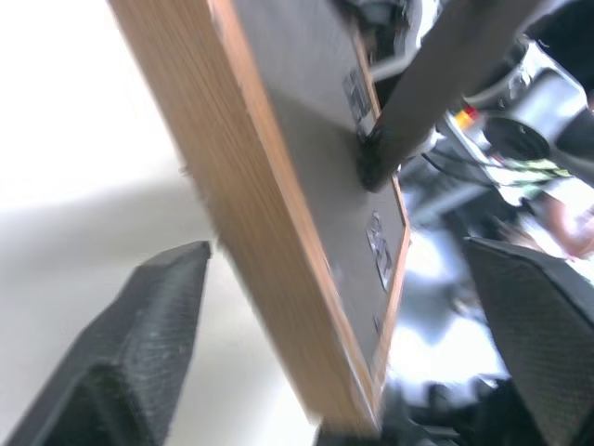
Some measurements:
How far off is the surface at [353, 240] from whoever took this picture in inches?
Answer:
5.1
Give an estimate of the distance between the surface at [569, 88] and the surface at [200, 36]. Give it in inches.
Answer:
14.0
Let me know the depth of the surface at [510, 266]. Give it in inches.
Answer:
3.2
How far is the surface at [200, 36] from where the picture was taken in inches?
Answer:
3.0
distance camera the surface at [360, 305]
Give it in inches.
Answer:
4.7
